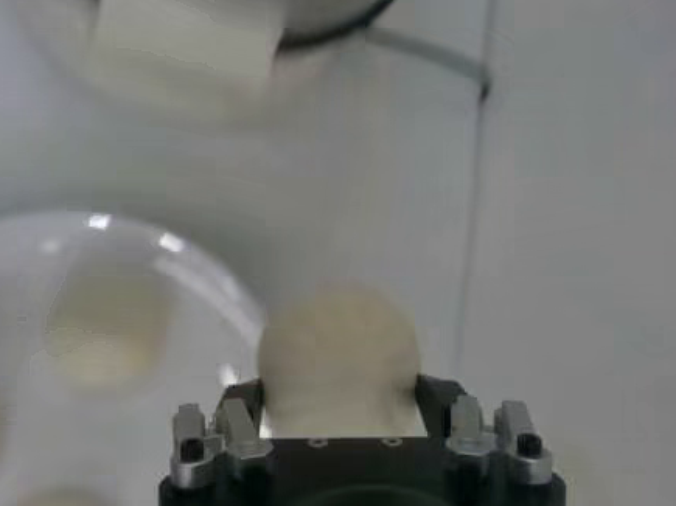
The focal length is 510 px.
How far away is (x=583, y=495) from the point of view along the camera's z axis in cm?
57.0

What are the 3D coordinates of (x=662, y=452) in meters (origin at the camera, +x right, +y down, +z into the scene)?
(0.401, 0.247, 0.634)

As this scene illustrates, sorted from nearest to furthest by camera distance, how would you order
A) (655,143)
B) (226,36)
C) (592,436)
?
(226,36)
(592,436)
(655,143)

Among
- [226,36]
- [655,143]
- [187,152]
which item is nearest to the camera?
[226,36]

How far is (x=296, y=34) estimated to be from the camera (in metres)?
0.288

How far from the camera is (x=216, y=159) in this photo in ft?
1.418

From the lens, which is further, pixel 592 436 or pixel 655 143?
pixel 655 143

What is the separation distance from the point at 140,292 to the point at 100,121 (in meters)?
0.137

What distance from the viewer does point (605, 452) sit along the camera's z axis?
0.592m

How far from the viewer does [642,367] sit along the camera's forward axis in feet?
2.078

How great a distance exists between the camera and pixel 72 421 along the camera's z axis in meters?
0.359

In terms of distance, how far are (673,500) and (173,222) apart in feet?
2.228

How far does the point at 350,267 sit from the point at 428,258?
0.088 metres

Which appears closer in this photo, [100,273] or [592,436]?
[100,273]

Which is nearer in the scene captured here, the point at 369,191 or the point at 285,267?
the point at 285,267

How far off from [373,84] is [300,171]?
12.3 cm

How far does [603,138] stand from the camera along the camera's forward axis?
2.118 feet

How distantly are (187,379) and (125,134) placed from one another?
0.200m

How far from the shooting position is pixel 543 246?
1.917ft

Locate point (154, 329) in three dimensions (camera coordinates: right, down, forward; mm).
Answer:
(-142, 59, 389)

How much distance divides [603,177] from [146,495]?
0.605 metres

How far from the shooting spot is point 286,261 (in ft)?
1.474

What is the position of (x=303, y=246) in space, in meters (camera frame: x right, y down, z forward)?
(-0.031, -0.006, 0.458)
